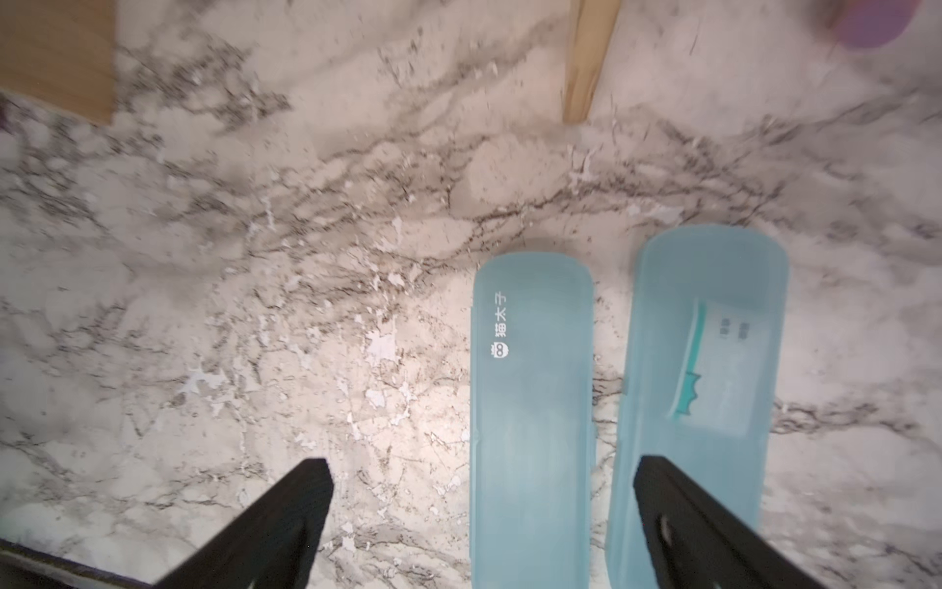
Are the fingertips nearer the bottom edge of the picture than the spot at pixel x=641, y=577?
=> No
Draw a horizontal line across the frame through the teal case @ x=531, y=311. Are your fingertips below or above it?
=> Below
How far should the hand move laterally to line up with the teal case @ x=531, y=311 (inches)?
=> 1.3 in right
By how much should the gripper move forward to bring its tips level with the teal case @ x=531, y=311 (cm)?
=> About 11.4 cm
